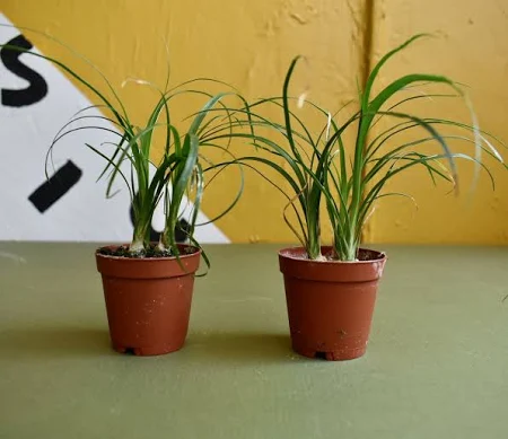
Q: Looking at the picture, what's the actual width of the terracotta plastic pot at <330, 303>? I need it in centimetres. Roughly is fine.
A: 6 centimetres.
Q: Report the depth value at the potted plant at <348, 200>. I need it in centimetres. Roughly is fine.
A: 47 centimetres.
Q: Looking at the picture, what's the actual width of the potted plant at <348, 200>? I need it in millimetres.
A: 139 millimetres.
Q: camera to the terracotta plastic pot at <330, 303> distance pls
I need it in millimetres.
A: 446 millimetres.
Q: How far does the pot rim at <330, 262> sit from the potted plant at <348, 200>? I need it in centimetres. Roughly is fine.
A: 4 centimetres.
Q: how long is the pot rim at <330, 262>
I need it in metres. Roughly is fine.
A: 0.06 metres.
